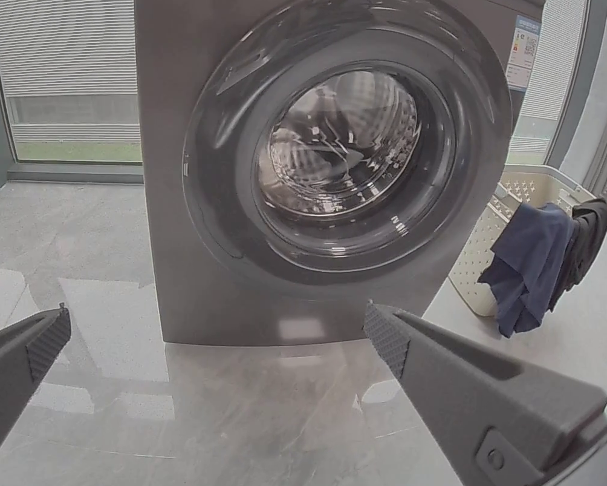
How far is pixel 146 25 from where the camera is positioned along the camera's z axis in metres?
0.256

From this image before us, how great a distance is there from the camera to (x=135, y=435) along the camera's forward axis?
0.508 meters

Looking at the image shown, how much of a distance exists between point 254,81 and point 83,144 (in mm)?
1070

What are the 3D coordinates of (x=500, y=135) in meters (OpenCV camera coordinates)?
(0.302, -0.138, 0.434)

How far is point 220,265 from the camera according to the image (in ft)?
1.679

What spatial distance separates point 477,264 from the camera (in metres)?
0.872

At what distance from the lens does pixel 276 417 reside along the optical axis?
24.10 inches

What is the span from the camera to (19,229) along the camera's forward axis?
0.759 m

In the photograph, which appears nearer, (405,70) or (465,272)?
(405,70)

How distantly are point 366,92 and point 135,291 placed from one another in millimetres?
699

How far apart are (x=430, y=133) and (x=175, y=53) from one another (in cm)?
38.0

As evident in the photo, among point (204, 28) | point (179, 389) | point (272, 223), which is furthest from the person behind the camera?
point (179, 389)

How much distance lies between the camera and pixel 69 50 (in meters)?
0.741

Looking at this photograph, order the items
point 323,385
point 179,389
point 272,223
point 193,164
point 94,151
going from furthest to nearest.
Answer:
point 94,151
point 323,385
point 179,389
point 272,223
point 193,164

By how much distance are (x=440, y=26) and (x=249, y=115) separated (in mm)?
270

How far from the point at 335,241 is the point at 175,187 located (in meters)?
0.278

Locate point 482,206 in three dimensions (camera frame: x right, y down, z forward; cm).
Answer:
(29.9, -4.5, 51.4)

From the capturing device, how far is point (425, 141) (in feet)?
1.551

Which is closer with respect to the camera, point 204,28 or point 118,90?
point 204,28

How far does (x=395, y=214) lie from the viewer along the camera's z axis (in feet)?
1.788

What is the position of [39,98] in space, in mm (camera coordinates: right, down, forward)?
(-971, -499, 810)

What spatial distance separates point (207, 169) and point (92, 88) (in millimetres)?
922

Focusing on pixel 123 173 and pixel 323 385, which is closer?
pixel 323 385
